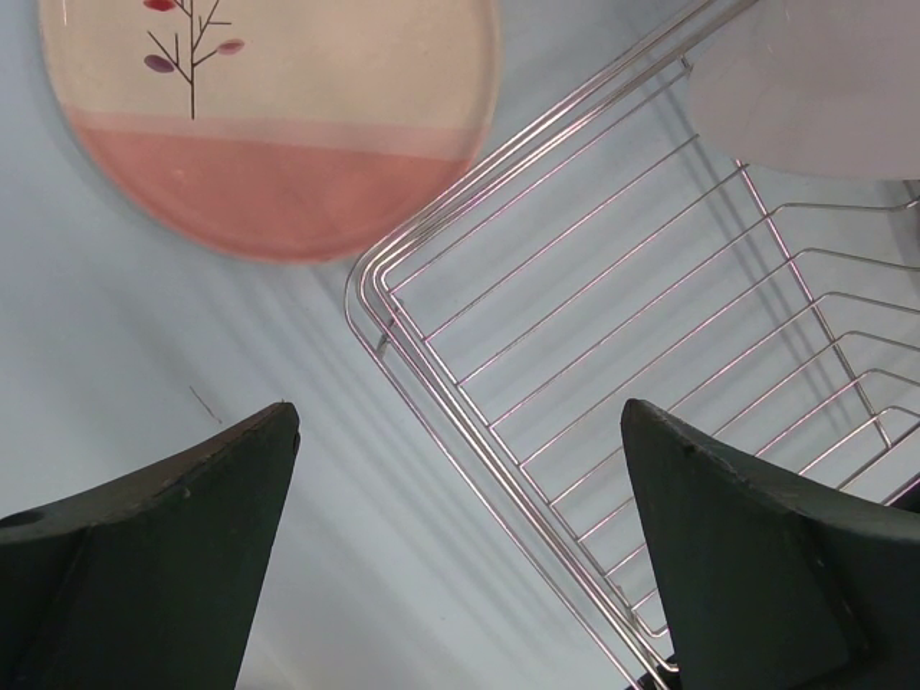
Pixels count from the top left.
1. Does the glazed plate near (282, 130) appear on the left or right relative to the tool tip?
Left
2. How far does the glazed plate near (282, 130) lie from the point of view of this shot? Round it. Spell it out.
Eleven inches
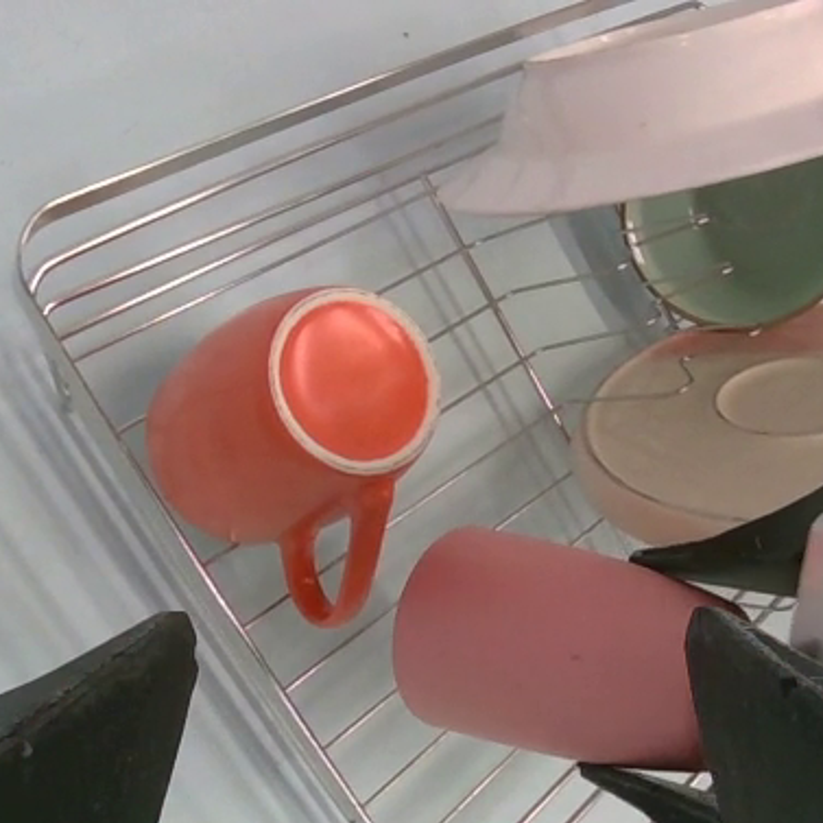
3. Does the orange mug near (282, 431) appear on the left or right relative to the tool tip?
Left
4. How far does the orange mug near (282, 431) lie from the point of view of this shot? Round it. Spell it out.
Ten inches
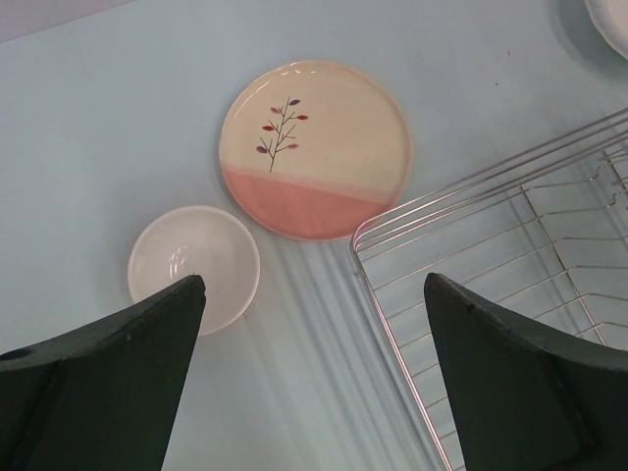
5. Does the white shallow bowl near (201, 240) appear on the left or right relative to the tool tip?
Left
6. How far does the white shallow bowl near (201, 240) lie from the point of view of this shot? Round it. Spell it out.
Fifteen inches
